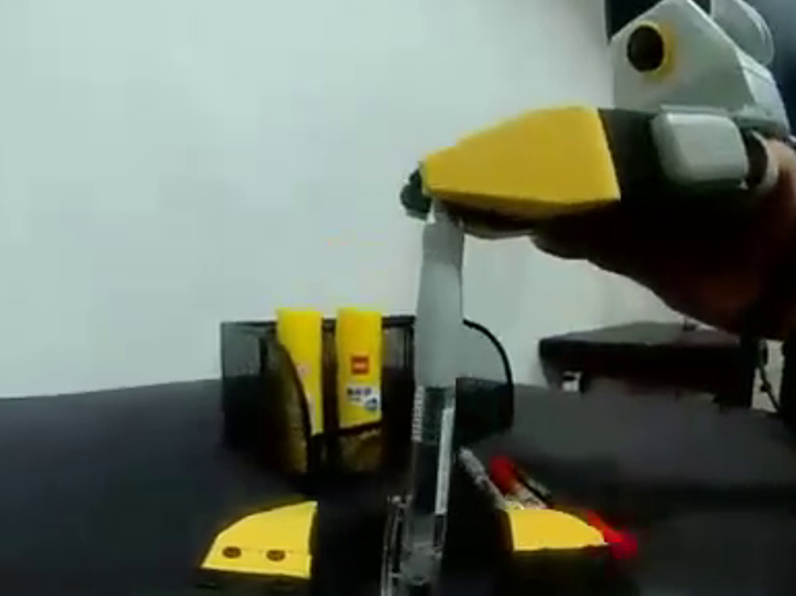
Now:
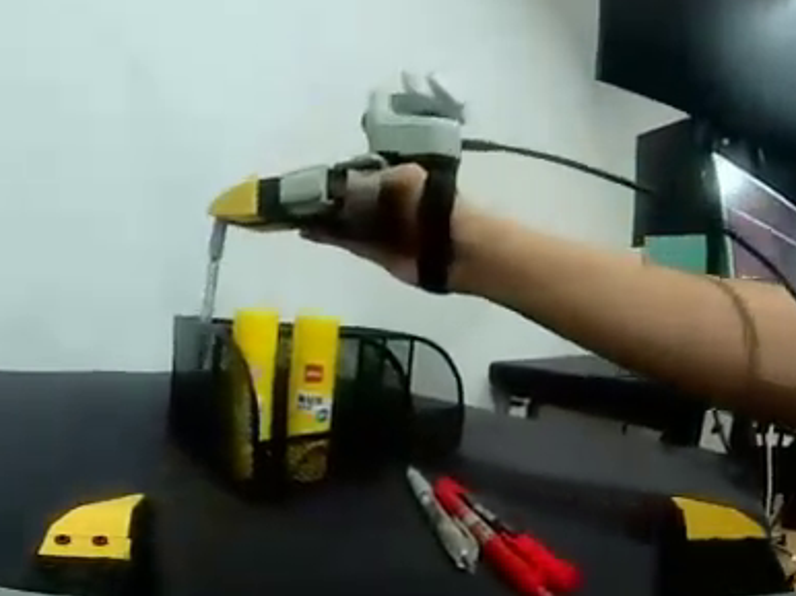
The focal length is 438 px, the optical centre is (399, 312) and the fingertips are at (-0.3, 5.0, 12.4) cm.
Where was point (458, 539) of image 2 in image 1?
[513, 516]
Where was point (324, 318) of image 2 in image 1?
[365, 310]
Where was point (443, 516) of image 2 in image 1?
[497, 495]
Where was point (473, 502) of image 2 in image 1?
[527, 479]
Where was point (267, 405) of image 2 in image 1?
[316, 400]
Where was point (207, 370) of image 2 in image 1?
[256, 372]
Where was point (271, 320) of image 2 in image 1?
[313, 317]
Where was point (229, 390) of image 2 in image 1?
[279, 389]
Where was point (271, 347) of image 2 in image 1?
[316, 344]
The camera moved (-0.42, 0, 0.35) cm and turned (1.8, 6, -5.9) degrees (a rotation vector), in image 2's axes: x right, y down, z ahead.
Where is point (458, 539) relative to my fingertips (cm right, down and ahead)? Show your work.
Match in image 1: (513, 516)
Lens distortion: too large to triangulate
Depth by eye ≈ 20.1 cm
Right of the camera ≈ 3.0 cm
Down from the camera ≈ 11.6 cm
From the fingertips = (right, down, depth) - fingertips = (3.0, 11.6, 20.1) - (-0.3, 5.0, 12.4) = (3.3, 6.6, 7.7) cm
Would closing now pinch that exact spot? no
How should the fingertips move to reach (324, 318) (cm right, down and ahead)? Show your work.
Match in image 1: (365, 310)
Lens distortion: small
With the camera's turn undone = (365, 310) rotated by (-1.8, -6, 5.9) degrees = (318, 318)
Disparity in x = 318 - 324 = -6 px, too small to triangulate
Depth by eye ≈ 27.3 cm
Right of the camera = (x - centre x) · depth / focal length = (324 - 399) · 27.3 / 438 = -4.7 cm
Down from the camera = (y - centre y) · depth / focal length = (318 - 312) · 27.3 / 438 = 0.4 cm
From the fingertips = (right, down, depth) - fingertips = (-4.7, 0.4, 27.3) - (-0.3, 5.0, 12.4) = (-4.4, -4.6, 14.9) cm
Would closing now pinch that exact spot? no
